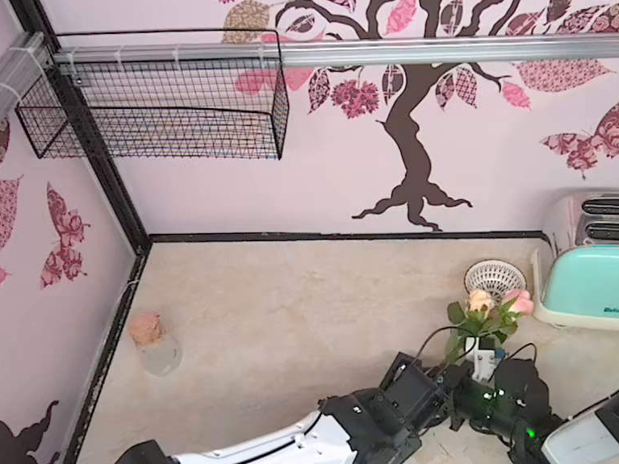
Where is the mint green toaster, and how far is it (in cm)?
(616, 273), 99.8 cm
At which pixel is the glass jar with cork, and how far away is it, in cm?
(160, 353), 99.1 cm
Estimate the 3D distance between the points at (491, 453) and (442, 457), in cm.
7.7
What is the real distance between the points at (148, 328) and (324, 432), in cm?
50.3
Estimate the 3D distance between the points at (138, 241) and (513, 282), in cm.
78.0
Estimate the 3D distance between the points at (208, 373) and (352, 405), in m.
0.494
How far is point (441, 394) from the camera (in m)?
0.680
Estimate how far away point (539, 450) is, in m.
0.743
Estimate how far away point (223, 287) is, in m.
1.151
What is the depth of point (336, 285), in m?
1.154
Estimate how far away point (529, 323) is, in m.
1.089
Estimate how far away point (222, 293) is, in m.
1.149
